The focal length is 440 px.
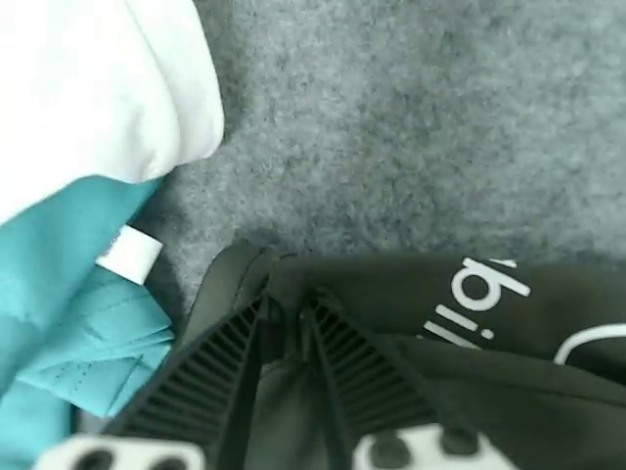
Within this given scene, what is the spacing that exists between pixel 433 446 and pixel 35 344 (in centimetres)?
9.2

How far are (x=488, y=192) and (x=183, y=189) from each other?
10.0cm

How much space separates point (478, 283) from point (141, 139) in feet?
0.319

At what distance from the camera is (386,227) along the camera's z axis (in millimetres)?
143

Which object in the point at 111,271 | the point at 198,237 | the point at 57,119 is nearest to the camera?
the point at 57,119

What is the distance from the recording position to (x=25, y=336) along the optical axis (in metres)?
0.104

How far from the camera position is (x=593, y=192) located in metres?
0.138

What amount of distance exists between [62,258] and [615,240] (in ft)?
0.521

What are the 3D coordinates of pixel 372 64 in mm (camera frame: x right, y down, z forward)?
(20, -57, 147)

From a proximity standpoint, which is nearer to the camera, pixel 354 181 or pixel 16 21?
pixel 16 21

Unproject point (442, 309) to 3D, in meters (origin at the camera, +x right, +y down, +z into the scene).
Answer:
(0.038, 0.021, 0.127)

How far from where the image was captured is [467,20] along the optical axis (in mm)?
145

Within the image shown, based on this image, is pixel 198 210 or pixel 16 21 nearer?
pixel 16 21

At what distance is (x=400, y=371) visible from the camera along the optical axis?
9.4 cm

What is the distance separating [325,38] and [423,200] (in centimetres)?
6.3

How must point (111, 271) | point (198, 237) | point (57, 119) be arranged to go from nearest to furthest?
point (57, 119)
point (111, 271)
point (198, 237)

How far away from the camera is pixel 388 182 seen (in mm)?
144

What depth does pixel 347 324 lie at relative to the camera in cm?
11.4

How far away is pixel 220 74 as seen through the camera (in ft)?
0.498

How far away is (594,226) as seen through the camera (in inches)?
5.41

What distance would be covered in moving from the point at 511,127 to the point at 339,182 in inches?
2.24

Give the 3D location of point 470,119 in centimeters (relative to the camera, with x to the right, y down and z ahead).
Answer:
(5.2, -3.8, 14.3)

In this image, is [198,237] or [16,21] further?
[198,237]
